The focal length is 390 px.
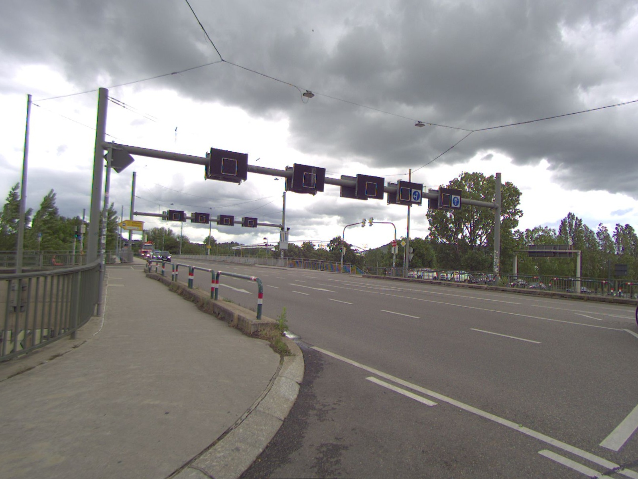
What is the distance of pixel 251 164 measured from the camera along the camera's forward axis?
1939 centimetres

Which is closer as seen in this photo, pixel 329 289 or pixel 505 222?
pixel 329 289

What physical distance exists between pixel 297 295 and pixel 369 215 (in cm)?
3513

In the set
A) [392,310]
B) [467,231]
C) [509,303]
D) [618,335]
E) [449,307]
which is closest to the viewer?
[618,335]

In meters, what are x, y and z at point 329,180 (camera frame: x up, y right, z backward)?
(3.15, 0.60, -21.75)

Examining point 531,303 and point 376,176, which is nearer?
point 531,303

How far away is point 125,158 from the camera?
779 cm

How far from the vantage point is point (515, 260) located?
78.6 m

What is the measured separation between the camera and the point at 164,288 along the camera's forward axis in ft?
43.1

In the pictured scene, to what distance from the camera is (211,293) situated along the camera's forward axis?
9496 mm

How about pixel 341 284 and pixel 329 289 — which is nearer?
pixel 329 289

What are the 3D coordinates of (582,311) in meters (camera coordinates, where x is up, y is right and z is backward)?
(-1.96, 7.43, -11.16)

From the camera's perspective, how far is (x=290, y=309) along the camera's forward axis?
9.87 meters

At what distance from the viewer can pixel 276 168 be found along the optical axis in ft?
65.6

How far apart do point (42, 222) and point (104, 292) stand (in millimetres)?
34347

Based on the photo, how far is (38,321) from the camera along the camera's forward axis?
27.4 metres

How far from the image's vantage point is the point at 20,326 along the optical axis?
26.9 metres

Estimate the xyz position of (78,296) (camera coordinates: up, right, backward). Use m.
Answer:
(-0.83, -3.66, -5.92)

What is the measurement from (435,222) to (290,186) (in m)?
56.4

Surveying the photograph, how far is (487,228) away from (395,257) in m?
17.8

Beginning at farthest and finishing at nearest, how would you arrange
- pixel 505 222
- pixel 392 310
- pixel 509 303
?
pixel 505 222, pixel 509 303, pixel 392 310

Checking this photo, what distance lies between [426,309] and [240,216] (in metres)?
44.7

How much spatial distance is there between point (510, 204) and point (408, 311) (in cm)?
6819
